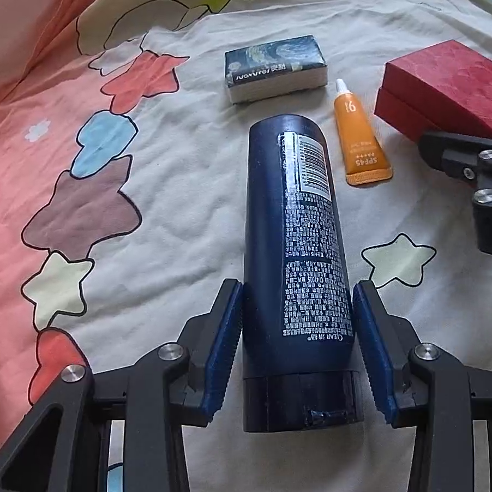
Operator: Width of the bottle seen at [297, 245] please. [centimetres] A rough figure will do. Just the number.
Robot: 4
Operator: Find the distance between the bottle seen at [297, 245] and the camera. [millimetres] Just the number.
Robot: 111
